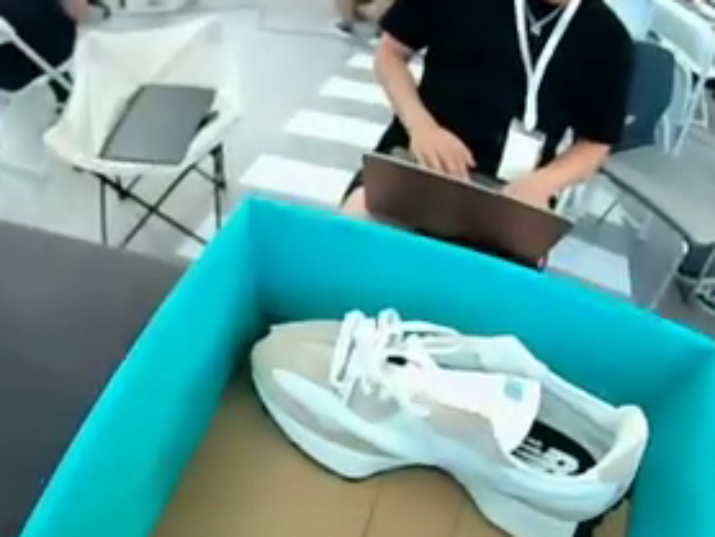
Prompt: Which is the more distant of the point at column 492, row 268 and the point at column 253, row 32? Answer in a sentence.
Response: Between the point at column 253, row 32 and the point at column 492, row 268, the one that lies farther from the camera is the point at column 253, row 32.

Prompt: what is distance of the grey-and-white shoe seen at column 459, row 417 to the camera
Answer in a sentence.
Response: Seen from the camera, the grey-and-white shoe seen at column 459, row 417 lies at a depth of 30.1 centimetres.

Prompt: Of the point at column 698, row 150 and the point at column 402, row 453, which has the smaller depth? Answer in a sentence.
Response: Between the point at column 698, row 150 and the point at column 402, row 453, the one that comes first in depth is the point at column 402, row 453.

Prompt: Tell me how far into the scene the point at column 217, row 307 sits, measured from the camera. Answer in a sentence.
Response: The distance from the camera to the point at column 217, row 307 is 37.3 centimetres.

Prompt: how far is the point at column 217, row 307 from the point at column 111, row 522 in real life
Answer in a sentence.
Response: The distance of the point at column 111, row 522 from the point at column 217, row 307 is about 16.5 centimetres.

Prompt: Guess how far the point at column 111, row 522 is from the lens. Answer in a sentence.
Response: Along the camera's viewing axis, the point at column 111, row 522 is 27.2 centimetres out.

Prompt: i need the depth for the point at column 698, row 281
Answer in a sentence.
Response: The picture puts the point at column 698, row 281 at a depth of 175.2 centimetres.

